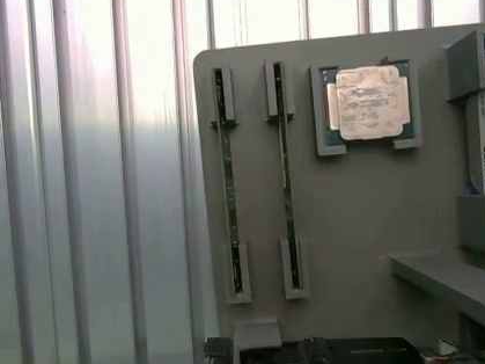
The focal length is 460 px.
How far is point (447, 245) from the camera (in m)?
0.293
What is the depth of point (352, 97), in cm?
27.6
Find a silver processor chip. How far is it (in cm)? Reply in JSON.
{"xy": [369, 103], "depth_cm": 27.6}
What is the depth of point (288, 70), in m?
0.268
